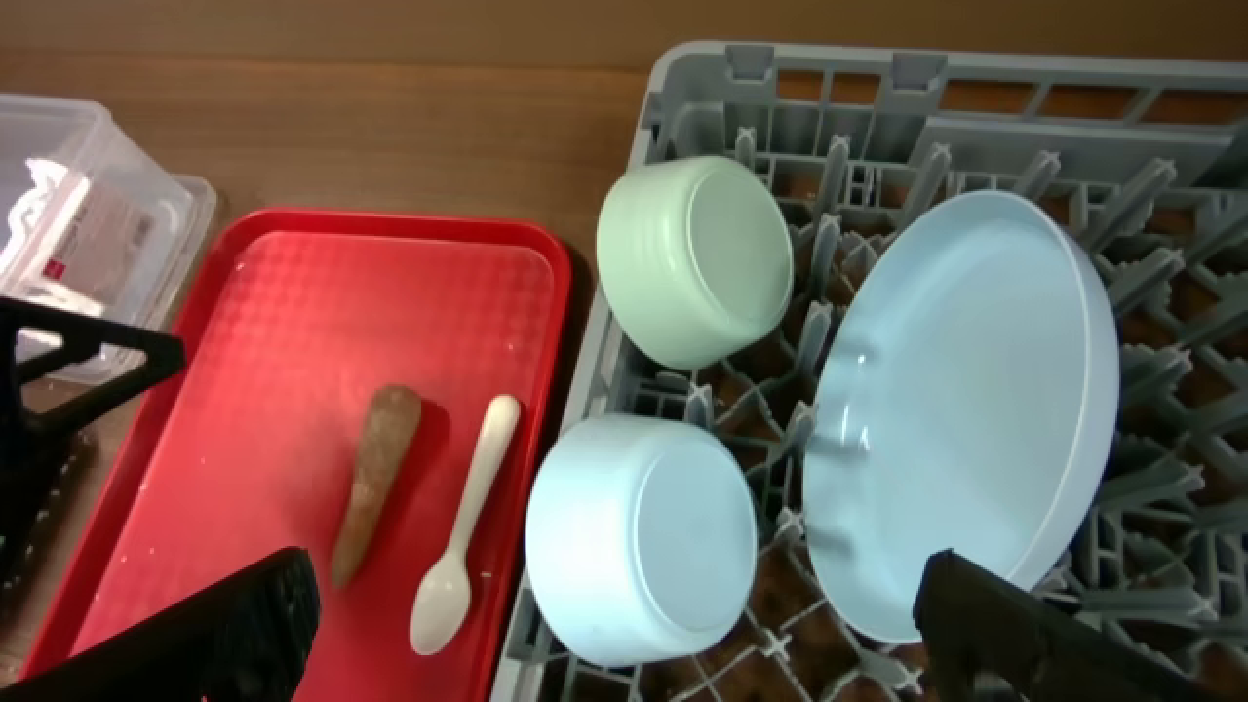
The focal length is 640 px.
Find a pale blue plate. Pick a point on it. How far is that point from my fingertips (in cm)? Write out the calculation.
Where the fingertips would meet: pixel (616, 581), depth ≈ 9.5 cm
Pale blue plate: pixel (975, 390), depth ≈ 27.0 cm
Forward = object depth - fingertip depth = 27.0 - 9.5 = 17.5 cm
Right of the fingertips ≈ 15.4 cm
Down from the fingertips ≈ -1.7 cm
Distance = sqrt(forward^2 + right^2 + down^2) = sqrt(17.5^2 + 15.4^2 + (-1.7)^2) = 23.4 cm
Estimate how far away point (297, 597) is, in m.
0.09
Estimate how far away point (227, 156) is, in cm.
55.2
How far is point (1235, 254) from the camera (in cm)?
36.5
